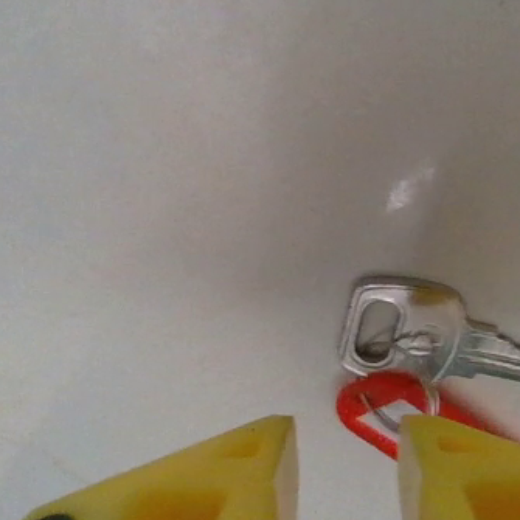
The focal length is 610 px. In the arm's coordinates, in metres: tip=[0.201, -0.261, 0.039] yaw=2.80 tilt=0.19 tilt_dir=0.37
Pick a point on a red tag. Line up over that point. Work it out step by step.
Red tag: pixel (395, 395)
Where the gripper would land: (362, 343)
Offset right in the picture ~ 0.007 m
Offset up in the picture ~ -0.008 m
Picture right, in the arm's axes = (cos(yaw), sin(yaw)) = (cos(2.80), sin(2.80)) = (-0.942, 0.335)
Picture up, in the arm's axes = (-sin(yaw), cos(yaw)) = (-0.335, -0.942)
Move = offset right * picture right + offset up * picture up = 0.007 * (-0.942, 0.335) + (-0.008) * (-0.335, -0.942) = (-0.004, 0.010) m
New position = tip + move = (0.201, -0.261) + (-0.004, 0.010) = (0.197, -0.251) m
Distance to move = sqrt((-0.004)**2 + 0.010**2) = 0.011 m
Already lined up (within 0.02 m)? 0.011 < 0.02, so yes
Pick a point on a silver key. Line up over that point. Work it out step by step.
Silver key: pixel (405, 325)
Where the gripper would land: (362, 343)
Offset right in the picture ~ 0.008 m
Offset up in the picture ~ 0.006 m
Picture right, in the arm's axes = (cos(yaw), sin(yaw)) = (cos(2.80), sin(2.80)) = (-0.942, 0.335)
Picture up, in the arm's axes = (-sin(yaw), cos(yaw)) = (-0.335, -0.942)
Move = offset right * picture right + offset up * picture up = 0.008 * (-0.942, 0.335) + 0.006 * (-0.335, -0.942) = (-0.010, -0.003) m
New position = tip + move = (0.201, -0.261) + (-0.010, -0.003) = (0.191, -0.264) m
Distance to move = sqrt((-0.010)**2 + (-0.003)**2) = 0.010 m
Already lined up (within 0.02 m)? 0.010 < 0.02, so yes
